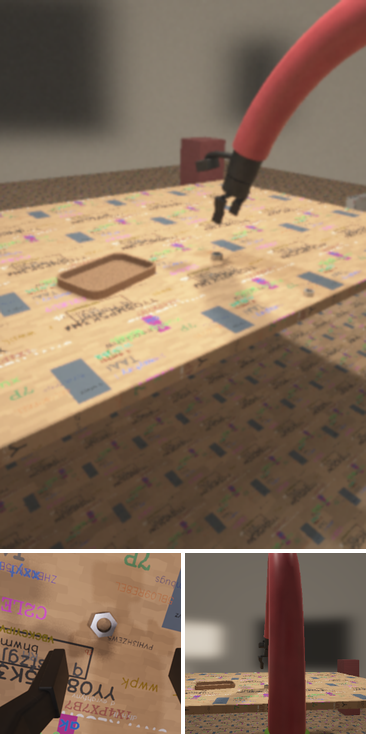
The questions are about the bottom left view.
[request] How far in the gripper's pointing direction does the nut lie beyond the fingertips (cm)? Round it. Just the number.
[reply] 9
